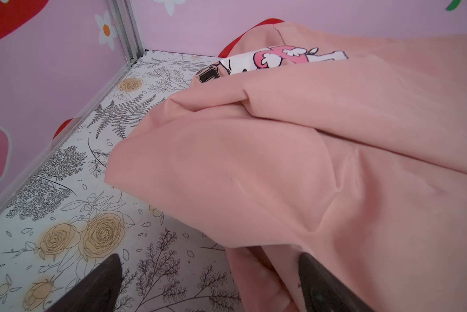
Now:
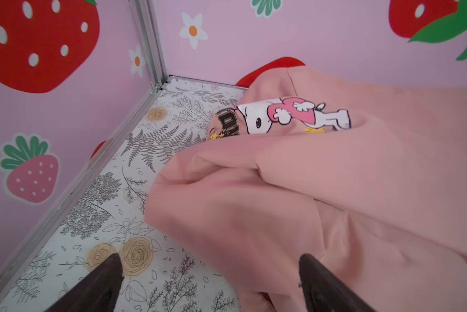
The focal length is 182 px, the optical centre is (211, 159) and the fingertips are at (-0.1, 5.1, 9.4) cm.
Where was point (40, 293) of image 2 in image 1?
out of view
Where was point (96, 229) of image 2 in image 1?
[52, 208]
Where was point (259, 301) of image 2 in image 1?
[256, 267]
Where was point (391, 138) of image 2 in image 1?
[393, 73]
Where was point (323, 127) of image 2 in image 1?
[320, 61]
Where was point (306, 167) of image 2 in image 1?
[305, 94]
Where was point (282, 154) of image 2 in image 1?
[275, 81]
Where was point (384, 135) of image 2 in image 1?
[387, 69]
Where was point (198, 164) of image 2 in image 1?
[173, 112]
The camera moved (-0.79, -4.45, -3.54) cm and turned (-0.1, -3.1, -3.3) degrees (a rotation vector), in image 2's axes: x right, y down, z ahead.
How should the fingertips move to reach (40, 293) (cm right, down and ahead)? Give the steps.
Match in image 1: out of view, so can't triangulate
Estimated depth: about 18.9 cm
Right of the camera: about -17.9 cm
Down from the camera: about 13.0 cm
From the fingertips = (right, down, depth) - fingertips = (-17.9, 13.0, 18.9) - (-0.1, 5.1, 9.4) = (-17.8, 7.9, 9.5) cm
Is that point where the fingertips would close? no
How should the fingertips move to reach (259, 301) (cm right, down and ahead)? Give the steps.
Match in image 1: (256, 267)
Lens distortion: small, but non-square pixels can throw off triangulation
Estimated depth: about 16.6 cm
Right of the camera: about 4.4 cm
Down from the camera: about 12.1 cm
From the fingertips = (right, down, depth) - fingertips = (4.4, 12.1, 16.6) - (-0.1, 5.1, 9.4) = (4.5, 7.0, 7.2) cm
Is that point where the fingertips would close? no
